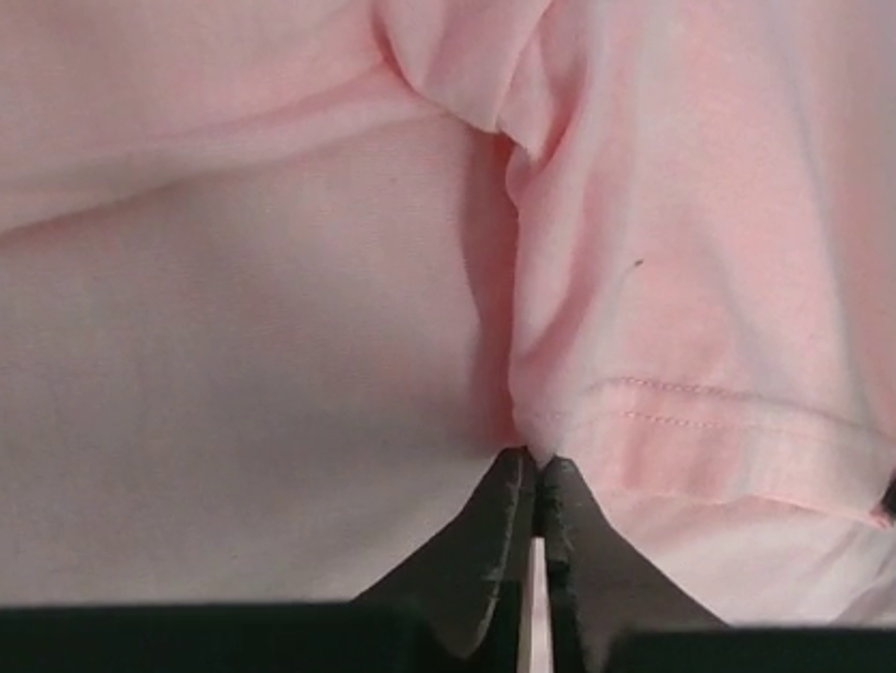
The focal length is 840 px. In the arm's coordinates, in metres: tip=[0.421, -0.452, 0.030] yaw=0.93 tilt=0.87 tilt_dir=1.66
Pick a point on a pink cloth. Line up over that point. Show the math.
Pink cloth: pixel (307, 176)
Going straight down, the gripper lands at: (503, 454)
Error right in the image ≈ -0.036 m
Error up in the image ≈ 0.053 m
Image right, in the arm's axes = (cos(yaw), sin(yaw)) = (cos(0.93), sin(0.93)) = (0.598, 0.802)
Image up, in the arm's axes = (-sin(yaw), cos(yaw)) = (-0.802, 0.598)
Move = error right × image right + error up × image up = -0.036 × (0.598, 0.802) + 0.053 × (-0.802, 0.598) = (-0.064, 0.003) m
Goal = tip + move = (0.421, -0.452) + (-0.064, 0.003) = (0.357, -0.449) m
Length of the move = √((-0.064)² + 0.003²) = 0.064 m
Lined up already (within 0.02 m)? 0.064 ≥ 0.02, so no
